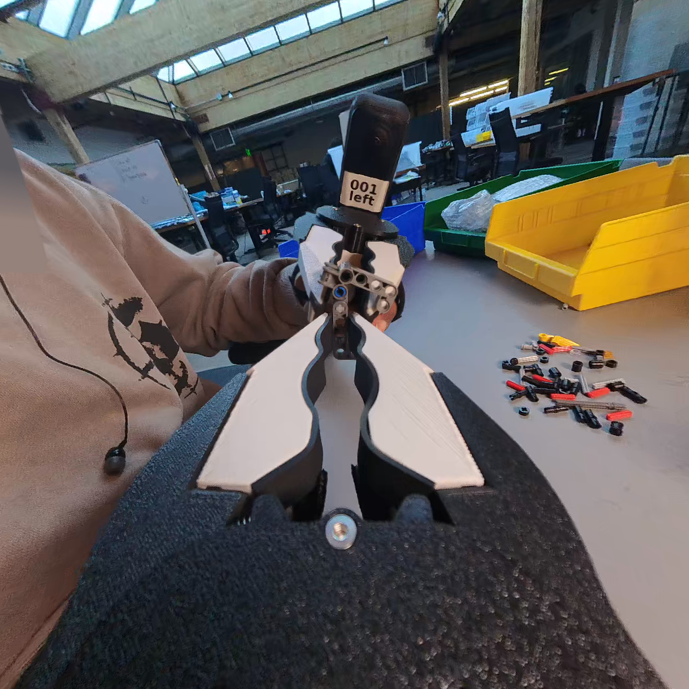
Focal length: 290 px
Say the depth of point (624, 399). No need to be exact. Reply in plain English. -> The camera is separated from point (624, 399) by 9 in.
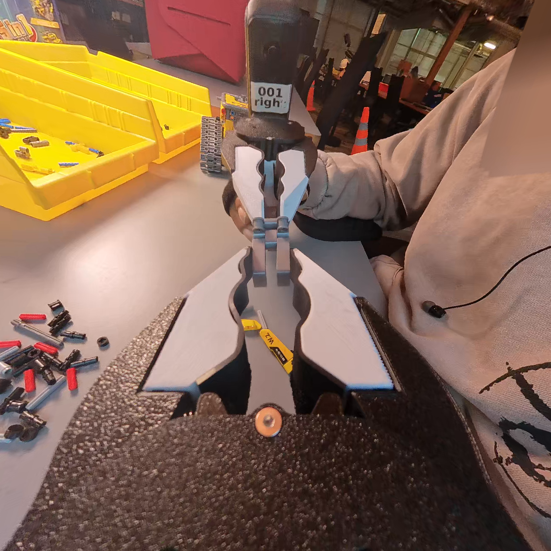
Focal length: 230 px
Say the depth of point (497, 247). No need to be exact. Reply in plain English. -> The camera is separated from point (497, 247) by 8 in.
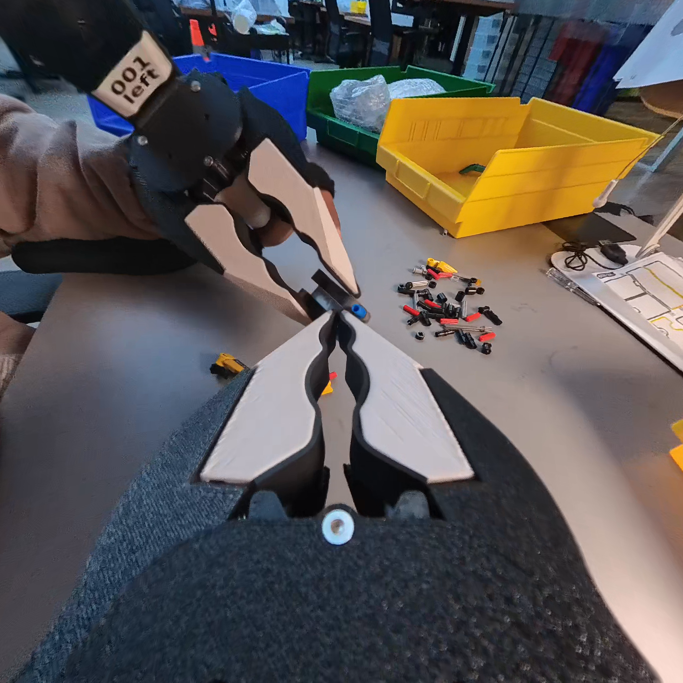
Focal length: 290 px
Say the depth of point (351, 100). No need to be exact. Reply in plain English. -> The camera is separated from point (351, 100) by 18 in.
